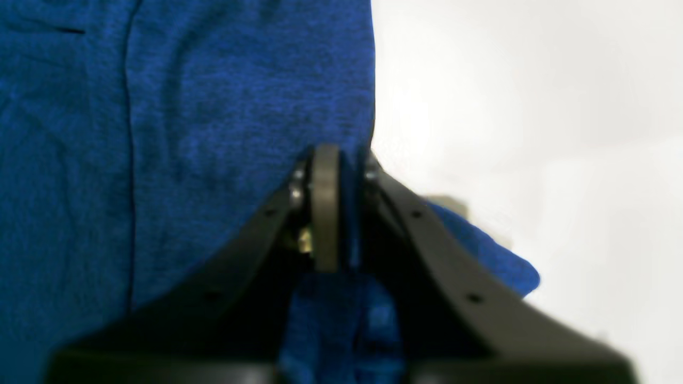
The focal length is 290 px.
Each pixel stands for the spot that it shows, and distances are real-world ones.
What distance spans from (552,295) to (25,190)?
25.3cm

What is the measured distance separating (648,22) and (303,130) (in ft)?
0.452

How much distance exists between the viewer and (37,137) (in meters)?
0.145

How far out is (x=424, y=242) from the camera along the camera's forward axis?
70 mm

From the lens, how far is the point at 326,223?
0.095 metres

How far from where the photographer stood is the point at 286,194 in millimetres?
94

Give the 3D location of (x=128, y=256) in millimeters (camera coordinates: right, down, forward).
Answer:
(-100, 30, 136)

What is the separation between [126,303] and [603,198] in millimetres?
213

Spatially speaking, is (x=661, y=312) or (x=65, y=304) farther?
(x=65, y=304)

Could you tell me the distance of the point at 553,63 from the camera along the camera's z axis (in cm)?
11.4

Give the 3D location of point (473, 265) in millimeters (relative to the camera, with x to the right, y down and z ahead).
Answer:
(29, 16, 64)

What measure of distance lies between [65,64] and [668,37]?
25.7 cm

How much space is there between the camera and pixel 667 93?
4.23 inches

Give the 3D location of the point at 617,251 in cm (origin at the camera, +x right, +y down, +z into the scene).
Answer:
(10.8, 2.3, 11.3)

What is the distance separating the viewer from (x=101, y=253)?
14.0 cm

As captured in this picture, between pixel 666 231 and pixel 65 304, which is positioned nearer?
pixel 666 231

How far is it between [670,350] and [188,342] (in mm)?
171

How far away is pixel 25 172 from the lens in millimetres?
147

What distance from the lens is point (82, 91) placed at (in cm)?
13.7

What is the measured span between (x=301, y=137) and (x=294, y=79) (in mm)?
24
